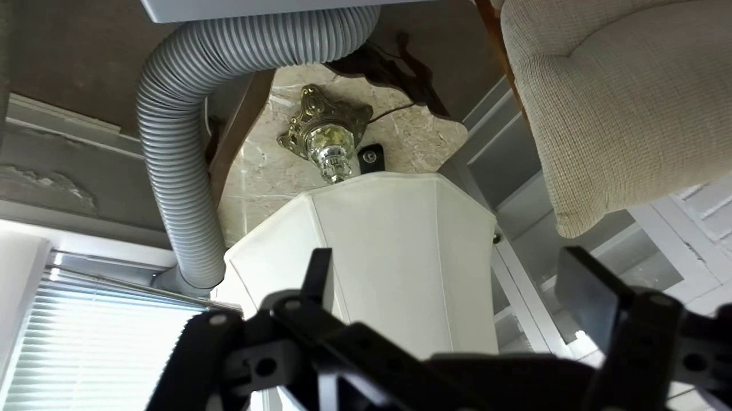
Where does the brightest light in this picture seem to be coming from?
It comes from the window with blinds in the lower left corner.

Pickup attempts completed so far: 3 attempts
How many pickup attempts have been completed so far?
3 attempts

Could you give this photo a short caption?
Robot gripper above a living room lamp

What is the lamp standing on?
The lamp is standing on a side table with a marble-like top.

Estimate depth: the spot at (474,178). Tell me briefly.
1.797 meters, roughly.

